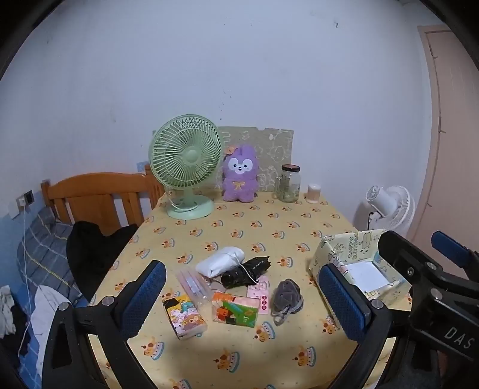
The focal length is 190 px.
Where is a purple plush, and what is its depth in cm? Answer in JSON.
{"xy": [240, 166], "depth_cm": 67.6}
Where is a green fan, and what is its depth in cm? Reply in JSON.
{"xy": [185, 149], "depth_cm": 44.7}
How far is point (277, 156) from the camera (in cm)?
75.1
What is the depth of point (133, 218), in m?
0.800
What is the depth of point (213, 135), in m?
0.486
